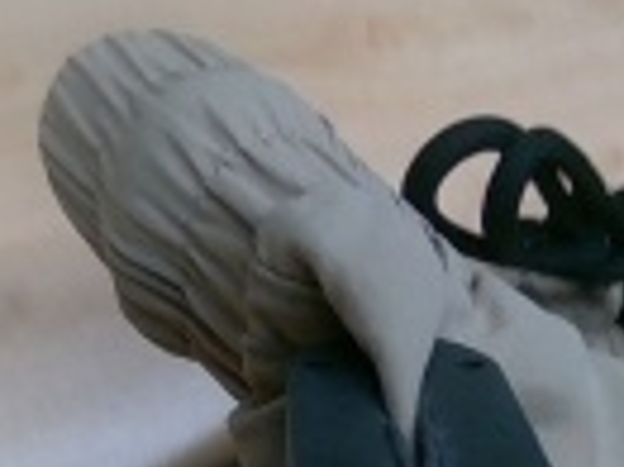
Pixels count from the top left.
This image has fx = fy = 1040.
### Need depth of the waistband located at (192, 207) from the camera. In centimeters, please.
13.3

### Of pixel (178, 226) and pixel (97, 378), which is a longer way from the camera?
pixel (97, 378)

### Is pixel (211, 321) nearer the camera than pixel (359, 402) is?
no

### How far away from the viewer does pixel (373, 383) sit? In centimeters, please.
10.3

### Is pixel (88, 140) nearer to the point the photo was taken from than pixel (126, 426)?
yes

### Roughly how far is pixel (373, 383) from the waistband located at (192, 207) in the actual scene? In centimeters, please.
4.1

